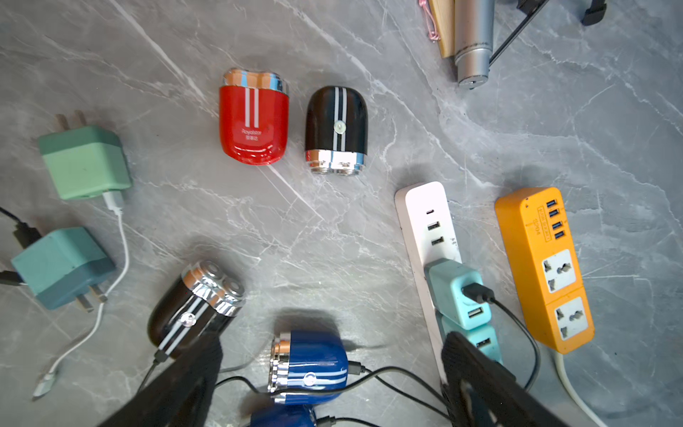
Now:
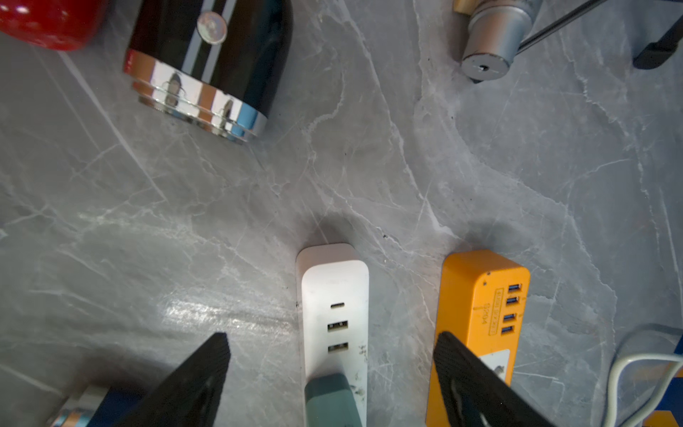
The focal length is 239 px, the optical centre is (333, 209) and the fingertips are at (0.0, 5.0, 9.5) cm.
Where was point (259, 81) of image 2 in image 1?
[361, 139]
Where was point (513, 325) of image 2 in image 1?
[563, 230]
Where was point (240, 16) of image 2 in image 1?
[349, 116]
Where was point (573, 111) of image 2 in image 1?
[549, 73]
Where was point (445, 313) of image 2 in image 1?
[509, 240]
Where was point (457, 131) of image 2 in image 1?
[471, 120]
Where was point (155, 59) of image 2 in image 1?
[320, 150]
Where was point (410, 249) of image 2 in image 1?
[467, 204]
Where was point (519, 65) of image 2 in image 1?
[497, 65]
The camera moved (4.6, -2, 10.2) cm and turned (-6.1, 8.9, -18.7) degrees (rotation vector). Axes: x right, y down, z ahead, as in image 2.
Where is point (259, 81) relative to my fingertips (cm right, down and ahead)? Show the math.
Match in image 1: (361, 139)
Lens distortion: small
Corrected for the turn = (361, 139) rotated by (6.1, -8.9, 18.7) degrees = (350, 119)
Parallax in x = 350 - 259 = 91 px
Pixels from centre = 350 - 333 = 17 px
Depth = (focal length * move right - pixels from centre * move ahead) / parallax = (239 * 4.6 - 17 * 10.2) / 91 = (1099.4 - 173.4) / 91 = 926 / 91 = 10.2 cm
Right of the camera ≈ -3.2 cm
Down from the camera ≈ -5.1 cm
Offset = (right, down, depth) - fingertips = (-3.2, -5.1, 10.2) - (0.0, 5.0, 9.5) = (-3.2, -10.1, 0.7) cm
Between the fingers? no
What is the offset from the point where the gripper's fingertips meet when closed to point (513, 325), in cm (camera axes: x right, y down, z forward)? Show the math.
Match in image 1: (563, 230)
Lens distortion: small, but non-square pixels can throw off triangulation
Depth ≈ 17.6 cm
Right of the camera ≈ 13.3 cm
Down from the camera ≈ 8.0 cm
Offset = (right, down, depth) - fingertips = (13.3, 8.0, 17.6) - (0.0, 5.0, 9.5) = (13.3, 3.0, 8.1) cm
Between the fingers? no
